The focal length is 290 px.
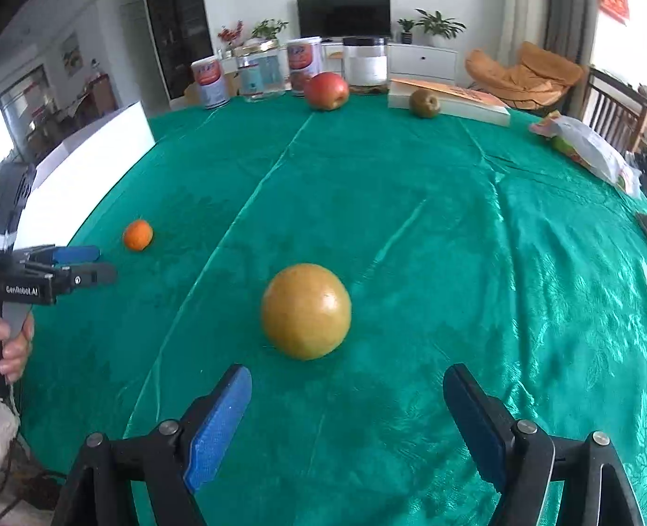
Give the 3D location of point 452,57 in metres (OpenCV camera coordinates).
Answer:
(1.105, -1.919, 1.940)

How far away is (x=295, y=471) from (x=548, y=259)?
246mm

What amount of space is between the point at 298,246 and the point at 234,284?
0.057 meters

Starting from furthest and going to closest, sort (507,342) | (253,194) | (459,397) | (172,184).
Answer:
(172,184), (253,194), (507,342), (459,397)

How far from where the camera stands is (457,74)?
6.712 ft

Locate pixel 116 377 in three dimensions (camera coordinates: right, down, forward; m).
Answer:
(-0.157, 0.080, 0.162)

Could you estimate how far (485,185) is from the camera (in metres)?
0.261

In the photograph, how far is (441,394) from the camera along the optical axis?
0.138 m

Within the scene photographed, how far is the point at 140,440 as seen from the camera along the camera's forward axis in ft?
0.198

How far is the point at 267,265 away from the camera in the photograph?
21.4 centimetres

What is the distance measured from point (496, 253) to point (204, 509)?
0.882 feet

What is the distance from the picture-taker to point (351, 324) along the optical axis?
6.90 inches

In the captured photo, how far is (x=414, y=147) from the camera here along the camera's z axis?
0.319m

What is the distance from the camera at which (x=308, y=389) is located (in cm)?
15.0

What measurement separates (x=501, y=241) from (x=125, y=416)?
0.320 metres

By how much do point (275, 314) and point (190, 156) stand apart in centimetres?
34.8

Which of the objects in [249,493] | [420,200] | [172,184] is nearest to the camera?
[249,493]

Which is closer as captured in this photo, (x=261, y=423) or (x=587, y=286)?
(x=261, y=423)

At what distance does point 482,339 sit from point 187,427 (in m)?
0.166

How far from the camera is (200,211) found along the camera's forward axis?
274mm

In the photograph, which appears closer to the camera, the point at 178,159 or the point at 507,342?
the point at 507,342

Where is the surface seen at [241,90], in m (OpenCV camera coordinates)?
(-0.177, -0.364, 0.511)

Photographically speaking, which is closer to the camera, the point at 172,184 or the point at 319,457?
the point at 319,457
